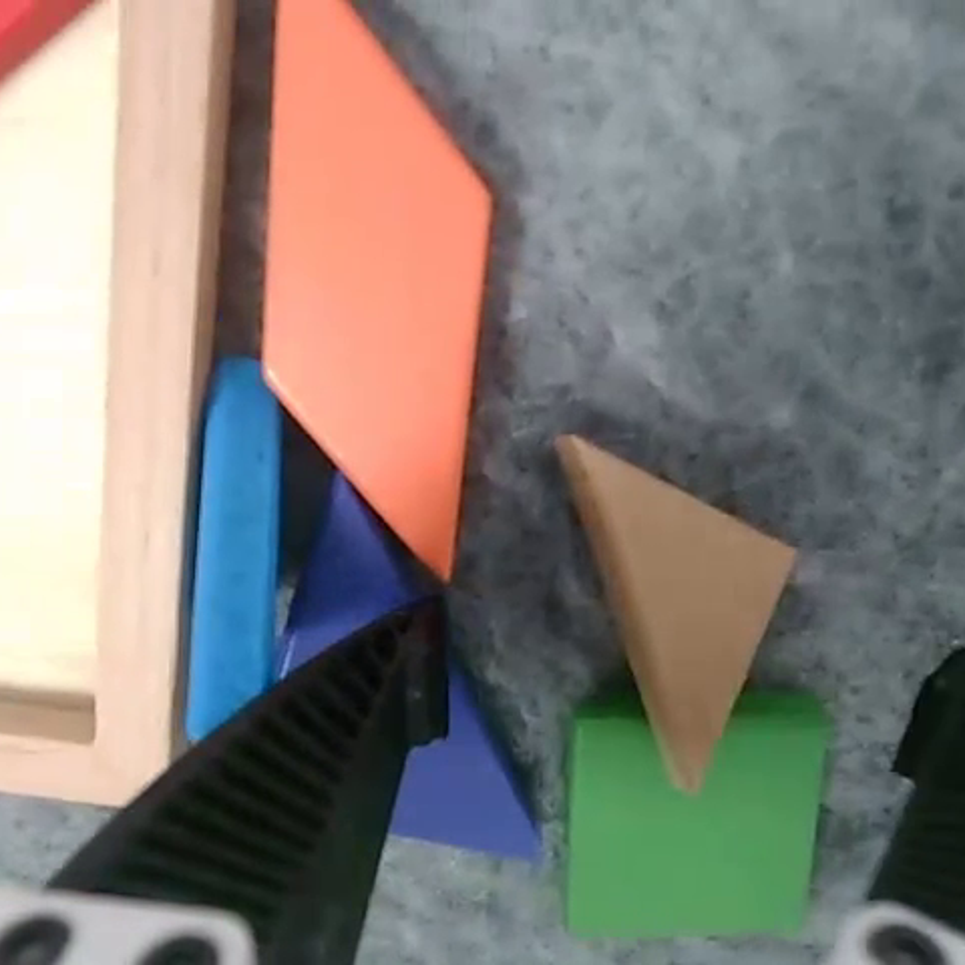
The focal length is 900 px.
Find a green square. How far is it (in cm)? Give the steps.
Pixel: (670, 863)
Opposite edges: (570, 814), (817, 817)
Span in pixels = sqrt((817 - 570)**2 + (817 - 814)**2) = 247 px
Real span ~ 3.4 cm
Depth = focal length * real span / span in pixels = 900 * 3.4 / 247 = 12.4 cm
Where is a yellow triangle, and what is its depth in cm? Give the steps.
Pixel: (692, 577)
Opposite edges: (616, 618), (793, 557)
Span in pixels = sqrt((793 - 616)**2 + (618 - 557)**2) = 187 px
Real span ~ 2.4 cm
Depth = focal length * real span / span in pixels = 900 * 2.4 / 187 = 11.6 cm
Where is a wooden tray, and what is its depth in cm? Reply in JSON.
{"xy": [27, 276], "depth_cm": 11.0}
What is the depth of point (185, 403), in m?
0.11
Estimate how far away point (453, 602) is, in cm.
12.6
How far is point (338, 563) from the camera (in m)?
0.12
